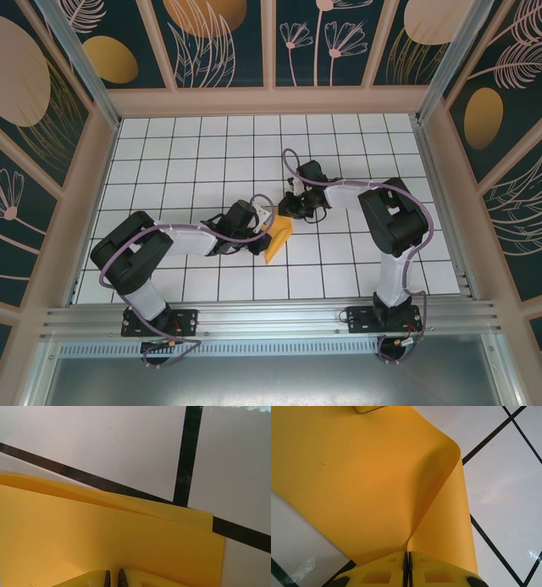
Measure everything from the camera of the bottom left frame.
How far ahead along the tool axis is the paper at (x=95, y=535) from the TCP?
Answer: About 8 mm
